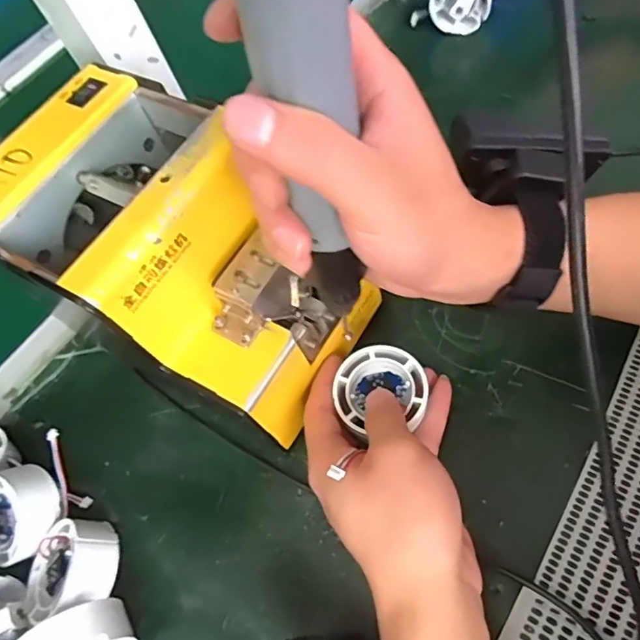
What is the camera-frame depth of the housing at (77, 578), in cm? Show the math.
Opposite edges: (64, 518), (63, 611)
True span across the view ≈ 5.2 cm
Apparent span = √((64 - 63)² + (611 - 518)²) = 93 px
Focal length ≈ 520 px
Distance = focal length · true span / apparent span = 520 · 5.2 / 93 = 29.1 cm
